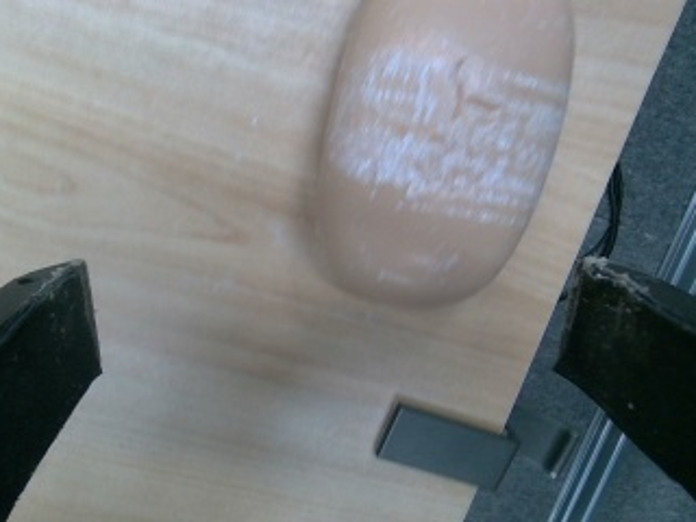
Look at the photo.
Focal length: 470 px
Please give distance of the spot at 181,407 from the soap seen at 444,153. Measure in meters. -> 0.111
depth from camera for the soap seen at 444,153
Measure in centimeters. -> 11.3
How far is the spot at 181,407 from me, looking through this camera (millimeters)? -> 149
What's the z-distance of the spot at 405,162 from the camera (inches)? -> 4.5
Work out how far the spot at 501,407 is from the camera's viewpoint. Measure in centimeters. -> 16.3
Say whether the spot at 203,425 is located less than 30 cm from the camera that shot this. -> yes
